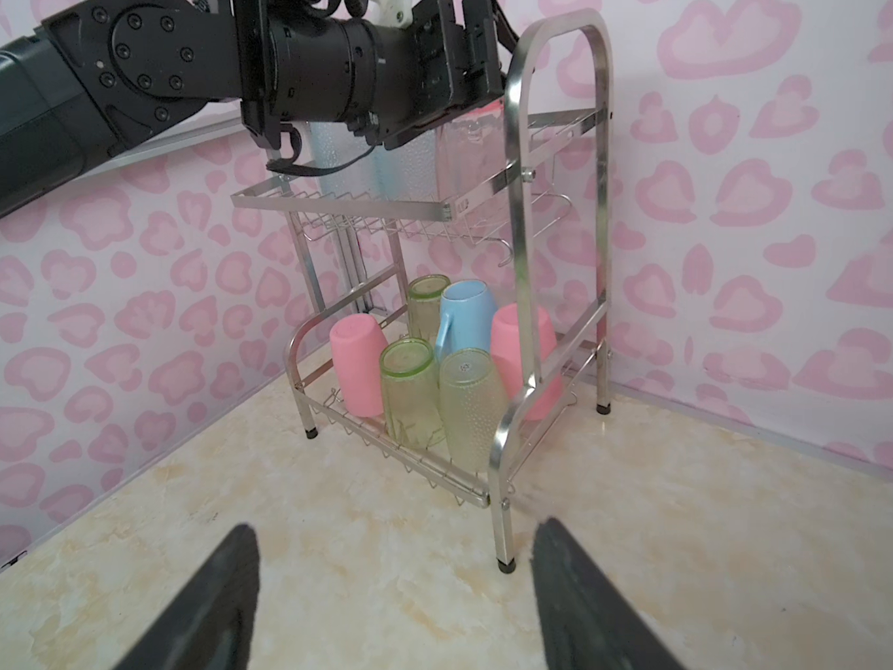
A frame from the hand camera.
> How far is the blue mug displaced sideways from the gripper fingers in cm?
10 centimeters to the right.
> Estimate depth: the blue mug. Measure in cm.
52 centimeters, roughly.
